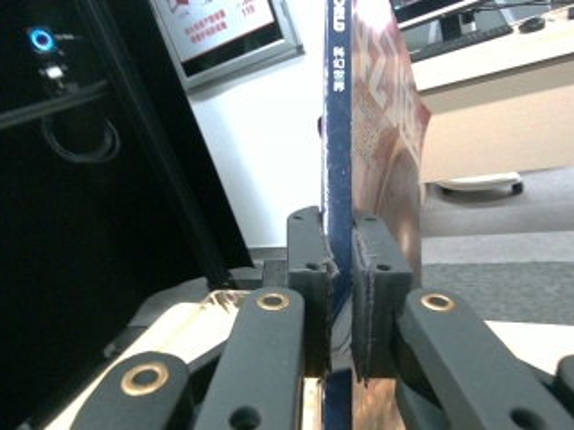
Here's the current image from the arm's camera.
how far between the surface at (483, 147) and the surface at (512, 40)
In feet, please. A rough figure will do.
1 ft
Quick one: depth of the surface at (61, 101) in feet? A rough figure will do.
4 ft
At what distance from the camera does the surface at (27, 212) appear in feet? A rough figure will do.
4 ft
